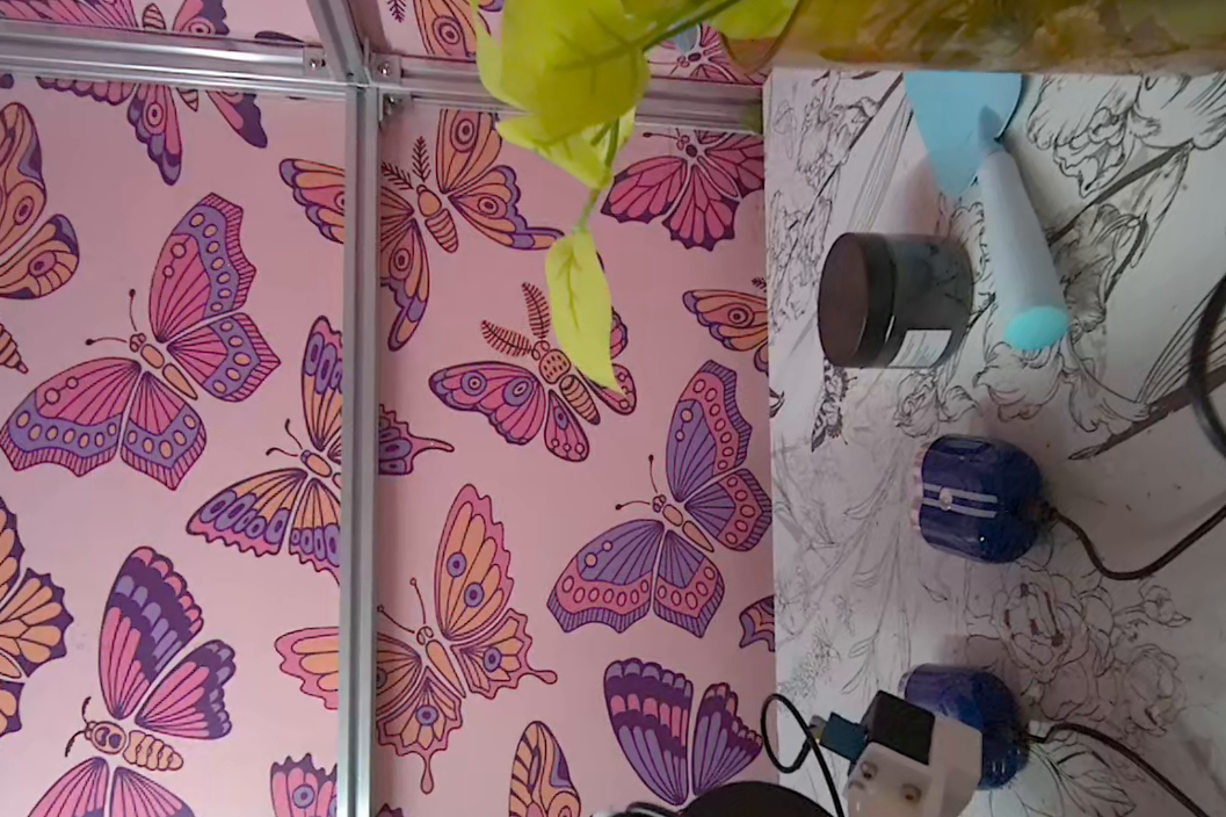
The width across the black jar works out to 0.08 m.
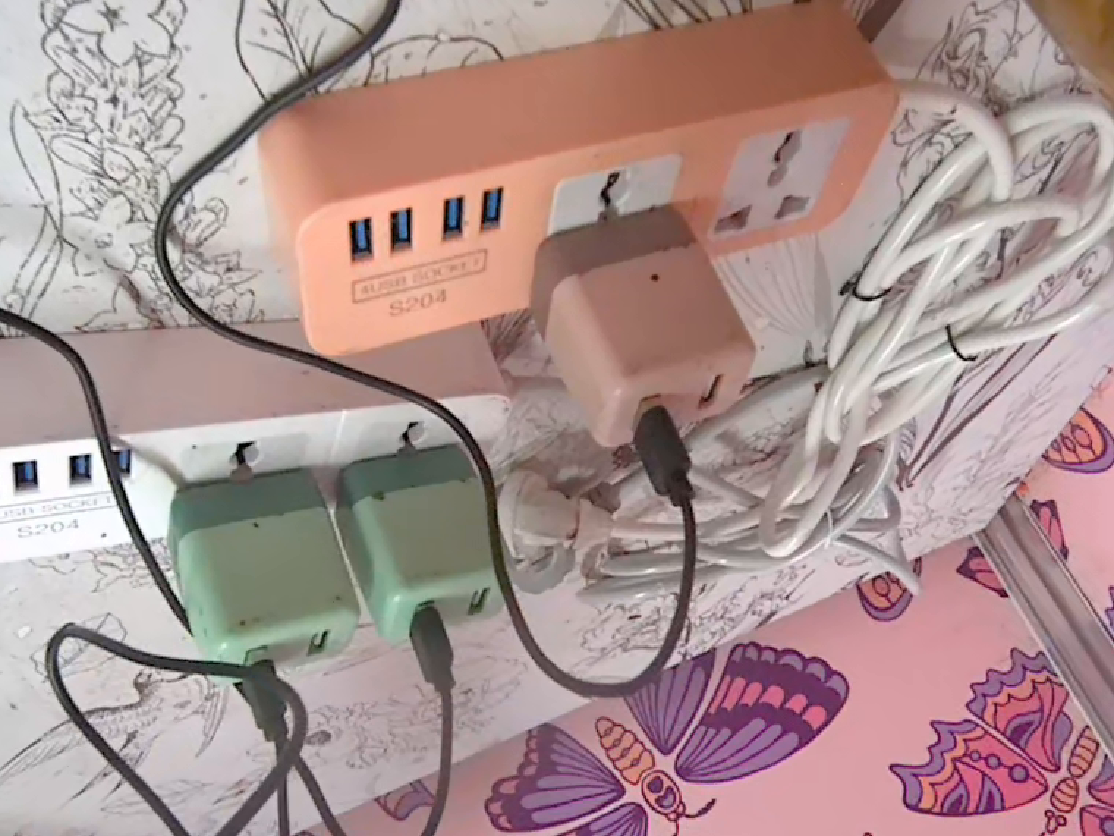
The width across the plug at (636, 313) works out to 0.04 m.
